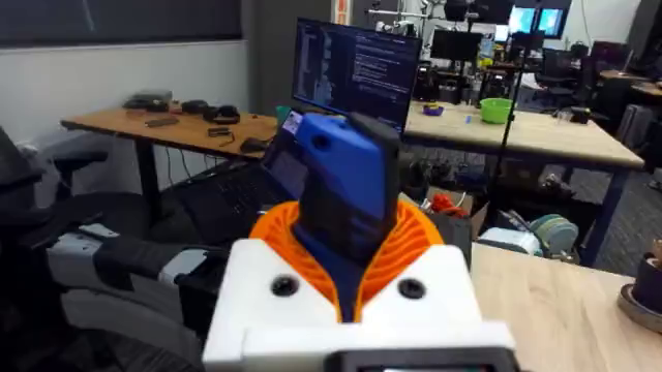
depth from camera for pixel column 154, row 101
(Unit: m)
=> 2.141 m
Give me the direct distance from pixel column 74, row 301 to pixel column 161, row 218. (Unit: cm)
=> 221.1 cm
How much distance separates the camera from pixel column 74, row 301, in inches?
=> 17.6 in
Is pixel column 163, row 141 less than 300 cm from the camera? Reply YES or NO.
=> YES
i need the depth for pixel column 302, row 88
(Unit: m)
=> 1.727 m
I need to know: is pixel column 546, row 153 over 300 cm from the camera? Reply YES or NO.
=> NO
